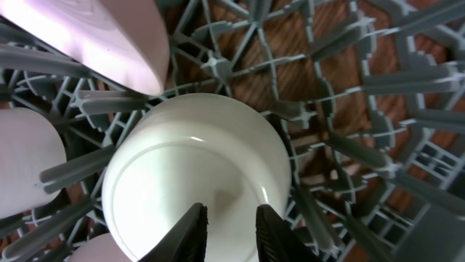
Prompt: The white bowl at (33,153) closer than 20 centimetres to the fingertips?
Response: Yes.

